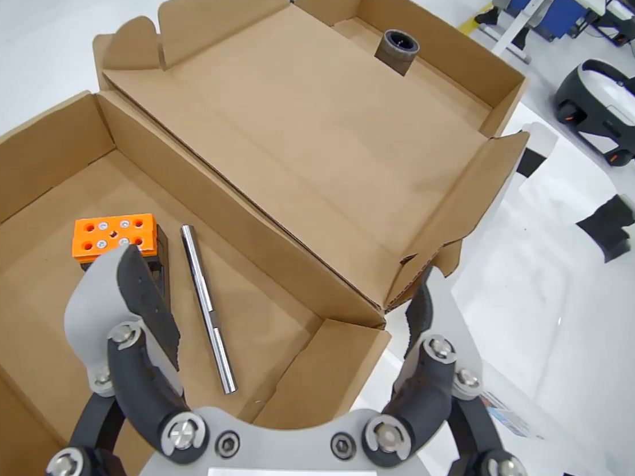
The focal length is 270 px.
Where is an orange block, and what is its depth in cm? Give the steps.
Pixel: (96, 235)
Opposite edges: (72, 242), (156, 233)
Size in the image = √((156 - 72)² + (242 - 233)²) = 84 px
True size ≈ 6.0 cm
Depth = focal length × true size / size in the image = 270 × 6.0 / 84 = 19.3 cm
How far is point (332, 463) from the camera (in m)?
0.056
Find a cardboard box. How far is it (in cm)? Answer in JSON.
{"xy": [320, 174], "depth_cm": 25.6}
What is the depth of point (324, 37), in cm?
32.8
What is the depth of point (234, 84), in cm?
28.1
